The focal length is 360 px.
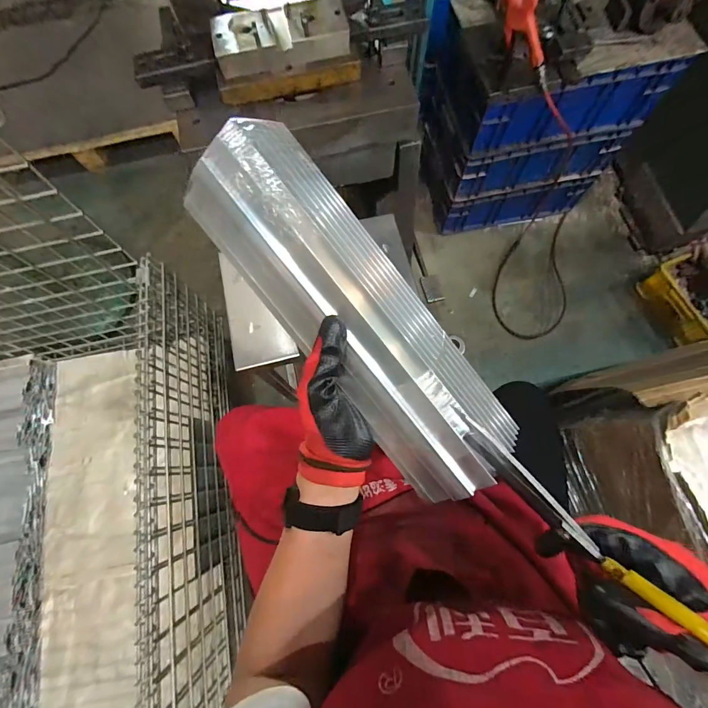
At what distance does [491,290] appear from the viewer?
119.6cm

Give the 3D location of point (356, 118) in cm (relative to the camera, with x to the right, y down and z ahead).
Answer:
(0.3, -34.7, 53.6)

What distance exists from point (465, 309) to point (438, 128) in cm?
53.6

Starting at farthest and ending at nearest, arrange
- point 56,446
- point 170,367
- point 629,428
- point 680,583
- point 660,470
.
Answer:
point 56,446 → point 170,367 → point 629,428 → point 660,470 → point 680,583

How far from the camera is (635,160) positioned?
1.174m

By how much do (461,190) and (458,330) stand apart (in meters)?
0.416

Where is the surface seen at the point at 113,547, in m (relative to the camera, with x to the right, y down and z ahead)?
(-0.599, 0.482, 0.909)

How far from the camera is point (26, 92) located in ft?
3.758

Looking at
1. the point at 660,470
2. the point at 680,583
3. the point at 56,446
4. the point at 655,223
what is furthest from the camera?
the point at 655,223

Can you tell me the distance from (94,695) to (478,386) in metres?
1.138

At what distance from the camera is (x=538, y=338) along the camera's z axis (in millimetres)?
1139

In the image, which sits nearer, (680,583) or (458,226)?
(680,583)

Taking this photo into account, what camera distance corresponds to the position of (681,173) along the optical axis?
1.058m

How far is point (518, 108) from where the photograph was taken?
2.625ft

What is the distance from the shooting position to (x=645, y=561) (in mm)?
248

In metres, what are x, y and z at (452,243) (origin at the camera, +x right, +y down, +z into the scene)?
(0.335, -0.375, 1.236)

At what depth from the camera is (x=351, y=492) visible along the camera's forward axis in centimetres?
32.1

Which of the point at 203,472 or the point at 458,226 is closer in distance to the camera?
the point at 203,472

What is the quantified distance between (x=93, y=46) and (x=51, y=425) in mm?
1301

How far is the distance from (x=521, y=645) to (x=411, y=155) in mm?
756

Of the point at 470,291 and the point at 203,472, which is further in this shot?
the point at 470,291

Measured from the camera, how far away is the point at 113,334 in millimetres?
983

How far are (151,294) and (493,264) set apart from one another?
1000 millimetres
